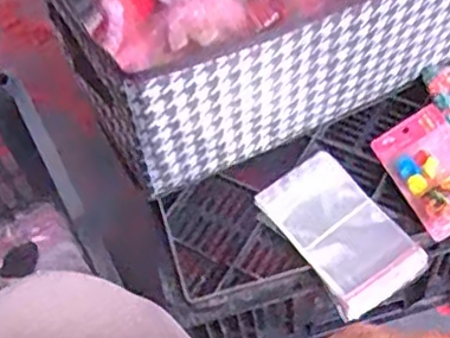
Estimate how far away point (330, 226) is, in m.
0.697
